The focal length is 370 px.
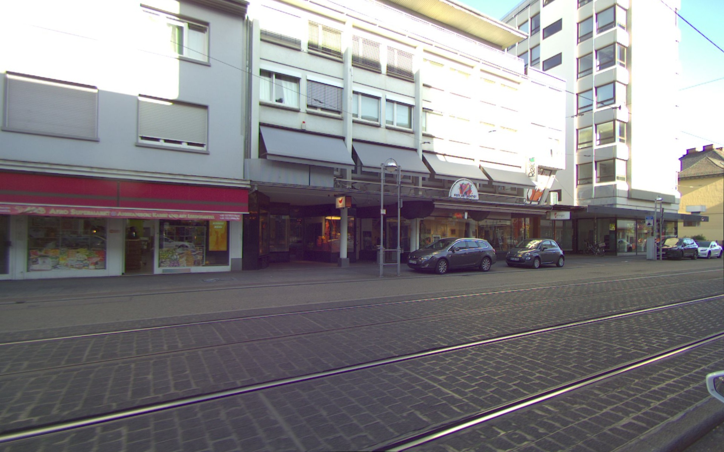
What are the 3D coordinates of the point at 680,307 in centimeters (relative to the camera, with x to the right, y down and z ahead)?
(645, 156, 758)

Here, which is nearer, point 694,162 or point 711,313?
point 711,313

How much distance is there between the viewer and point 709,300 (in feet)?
27.7

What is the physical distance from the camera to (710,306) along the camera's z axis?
7687 millimetres

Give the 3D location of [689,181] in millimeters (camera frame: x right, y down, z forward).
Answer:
(40774, -5717, 46583)

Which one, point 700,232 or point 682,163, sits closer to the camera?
point 700,232

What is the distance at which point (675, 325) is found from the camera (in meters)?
6.10

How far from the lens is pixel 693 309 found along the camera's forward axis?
740 centimetres

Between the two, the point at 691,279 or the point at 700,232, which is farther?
the point at 700,232

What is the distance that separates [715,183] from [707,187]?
0.81m

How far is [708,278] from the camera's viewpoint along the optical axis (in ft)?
41.3

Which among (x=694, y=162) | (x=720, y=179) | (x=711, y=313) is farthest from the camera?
(x=694, y=162)

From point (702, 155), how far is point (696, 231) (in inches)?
720

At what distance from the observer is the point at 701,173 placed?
4516 cm

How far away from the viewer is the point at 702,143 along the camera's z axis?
5788 centimetres

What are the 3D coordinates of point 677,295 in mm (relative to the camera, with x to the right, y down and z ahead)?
(7648, 1573, 9084)

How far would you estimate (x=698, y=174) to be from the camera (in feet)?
150

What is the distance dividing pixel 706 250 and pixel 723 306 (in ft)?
103

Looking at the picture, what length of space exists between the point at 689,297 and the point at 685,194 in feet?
165

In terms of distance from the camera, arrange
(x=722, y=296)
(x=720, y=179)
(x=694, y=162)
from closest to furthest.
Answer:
1. (x=722, y=296)
2. (x=720, y=179)
3. (x=694, y=162)

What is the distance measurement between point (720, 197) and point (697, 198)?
2049mm

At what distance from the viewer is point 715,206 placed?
44.8 metres

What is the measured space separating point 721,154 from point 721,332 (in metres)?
73.6
